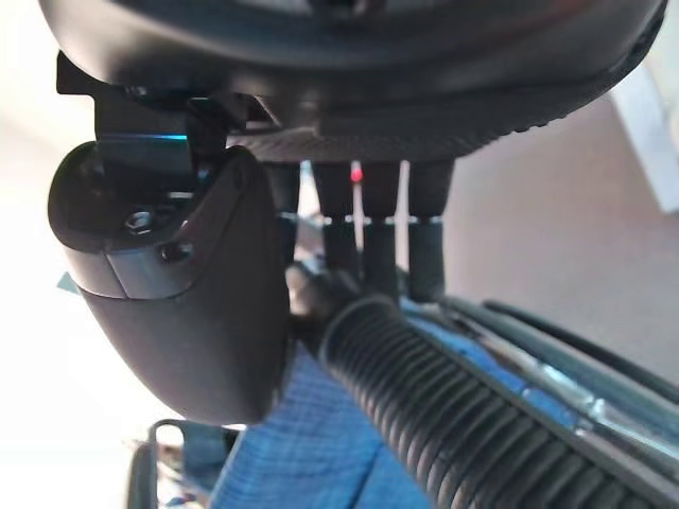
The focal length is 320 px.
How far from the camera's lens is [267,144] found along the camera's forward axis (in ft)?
0.238

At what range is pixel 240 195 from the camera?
6.3 cm

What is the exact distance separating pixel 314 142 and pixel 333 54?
1.27 inches

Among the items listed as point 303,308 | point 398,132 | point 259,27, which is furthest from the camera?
point 303,308

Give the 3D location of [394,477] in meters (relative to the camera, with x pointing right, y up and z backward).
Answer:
(0.029, -0.110, -0.165)

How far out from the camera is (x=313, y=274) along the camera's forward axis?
100 millimetres

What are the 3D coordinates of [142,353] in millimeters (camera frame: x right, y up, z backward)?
(-41, -19, -67)

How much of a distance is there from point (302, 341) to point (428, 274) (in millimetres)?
68

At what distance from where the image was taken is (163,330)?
63mm

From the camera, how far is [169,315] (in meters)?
0.061

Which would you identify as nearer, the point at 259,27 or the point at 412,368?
the point at 259,27

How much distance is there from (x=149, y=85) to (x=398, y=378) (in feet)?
0.212

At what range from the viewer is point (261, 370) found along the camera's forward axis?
83 millimetres

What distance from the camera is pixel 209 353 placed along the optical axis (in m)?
0.069

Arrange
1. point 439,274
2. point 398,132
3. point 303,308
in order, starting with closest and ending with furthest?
point 398,132, point 303,308, point 439,274

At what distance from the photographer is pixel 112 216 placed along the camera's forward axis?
55 millimetres

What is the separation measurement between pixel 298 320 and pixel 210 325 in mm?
30

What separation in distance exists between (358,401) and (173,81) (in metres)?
0.066

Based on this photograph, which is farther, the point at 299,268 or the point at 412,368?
the point at 299,268

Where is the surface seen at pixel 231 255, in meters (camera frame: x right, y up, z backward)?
(-0.021, 0.002, -0.063)

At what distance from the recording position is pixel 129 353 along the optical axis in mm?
66

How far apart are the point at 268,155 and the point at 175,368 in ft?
0.181

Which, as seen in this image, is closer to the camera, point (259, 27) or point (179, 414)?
point (259, 27)
